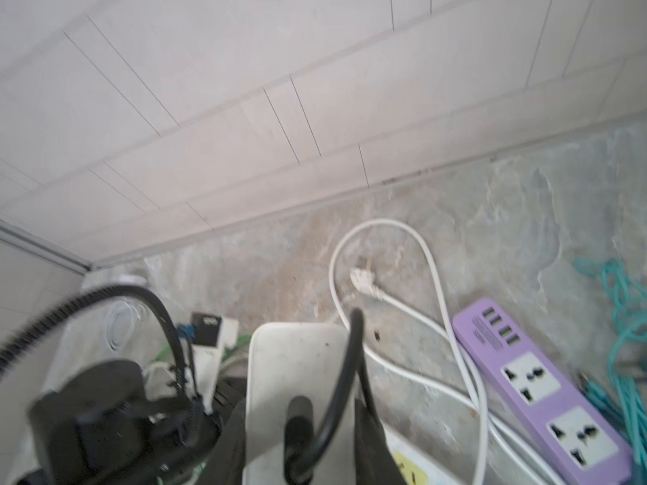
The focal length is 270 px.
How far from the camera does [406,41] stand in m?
0.33

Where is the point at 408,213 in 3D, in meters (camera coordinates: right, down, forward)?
(0.126, -0.038, 0.429)

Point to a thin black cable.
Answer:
(353, 348)

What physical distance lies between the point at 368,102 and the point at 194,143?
0.861 ft

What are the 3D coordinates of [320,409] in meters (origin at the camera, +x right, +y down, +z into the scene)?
(-0.001, 0.045, 0.075)

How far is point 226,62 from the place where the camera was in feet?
1.09

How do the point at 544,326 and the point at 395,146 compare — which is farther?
the point at 395,146

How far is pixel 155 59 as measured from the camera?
1.060ft

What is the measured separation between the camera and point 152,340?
466mm

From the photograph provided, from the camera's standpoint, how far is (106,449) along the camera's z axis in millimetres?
184

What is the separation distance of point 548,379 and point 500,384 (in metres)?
0.04

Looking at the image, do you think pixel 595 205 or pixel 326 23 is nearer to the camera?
pixel 326 23

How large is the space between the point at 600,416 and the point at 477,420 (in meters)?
0.09

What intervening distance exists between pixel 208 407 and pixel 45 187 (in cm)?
49.8

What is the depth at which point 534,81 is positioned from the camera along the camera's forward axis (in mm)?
374

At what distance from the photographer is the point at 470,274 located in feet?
1.18

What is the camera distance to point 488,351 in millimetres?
286

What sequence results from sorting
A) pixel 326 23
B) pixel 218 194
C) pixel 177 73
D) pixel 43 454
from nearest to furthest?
1. pixel 43 454
2. pixel 326 23
3. pixel 177 73
4. pixel 218 194
